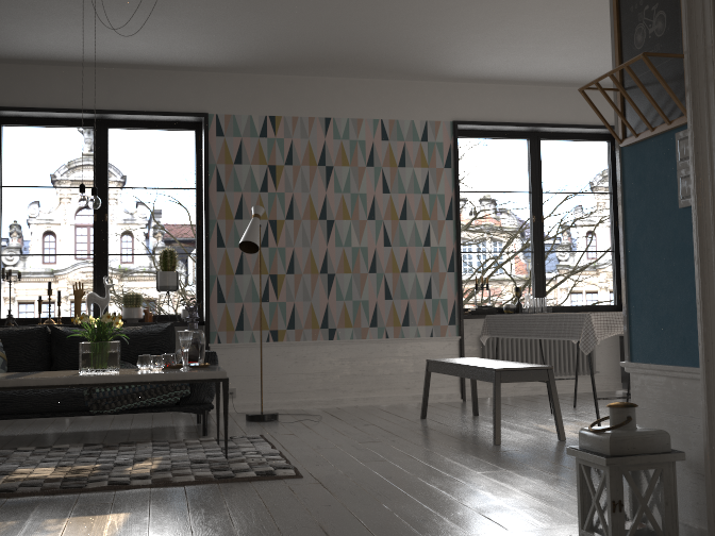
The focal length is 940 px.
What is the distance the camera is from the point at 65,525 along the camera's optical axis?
3790 mm

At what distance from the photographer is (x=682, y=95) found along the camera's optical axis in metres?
3.10

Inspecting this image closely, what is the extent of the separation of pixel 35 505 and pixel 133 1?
3681 millimetres

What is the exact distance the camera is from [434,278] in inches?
343

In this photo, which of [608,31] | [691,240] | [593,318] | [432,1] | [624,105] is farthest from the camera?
[608,31]

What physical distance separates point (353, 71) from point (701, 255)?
5.87m

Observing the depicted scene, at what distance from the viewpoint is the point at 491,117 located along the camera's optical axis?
8927mm

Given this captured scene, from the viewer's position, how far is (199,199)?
8517 mm

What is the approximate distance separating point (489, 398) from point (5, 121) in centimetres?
499

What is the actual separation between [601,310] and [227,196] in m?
3.83

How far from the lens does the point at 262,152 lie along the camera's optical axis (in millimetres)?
8456

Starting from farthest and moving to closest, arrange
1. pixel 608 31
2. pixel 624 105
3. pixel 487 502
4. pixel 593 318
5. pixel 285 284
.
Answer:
pixel 285 284, pixel 608 31, pixel 593 318, pixel 487 502, pixel 624 105

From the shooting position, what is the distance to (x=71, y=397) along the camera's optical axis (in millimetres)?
6374

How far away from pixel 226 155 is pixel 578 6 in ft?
11.0

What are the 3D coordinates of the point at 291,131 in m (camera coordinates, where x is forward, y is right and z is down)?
(8.51, -0.60, -1.24)

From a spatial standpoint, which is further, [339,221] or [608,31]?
[339,221]

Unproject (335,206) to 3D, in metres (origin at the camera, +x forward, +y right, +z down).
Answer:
(8.57, -0.20, -0.56)

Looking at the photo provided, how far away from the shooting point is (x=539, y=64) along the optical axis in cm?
825

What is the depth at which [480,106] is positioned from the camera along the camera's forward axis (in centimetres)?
891

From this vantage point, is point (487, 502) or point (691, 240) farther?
point (487, 502)

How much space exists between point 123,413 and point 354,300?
2.69m

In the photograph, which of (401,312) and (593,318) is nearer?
(593,318)

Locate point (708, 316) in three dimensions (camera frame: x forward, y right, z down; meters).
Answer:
(2.92, 1.10, 0.15)
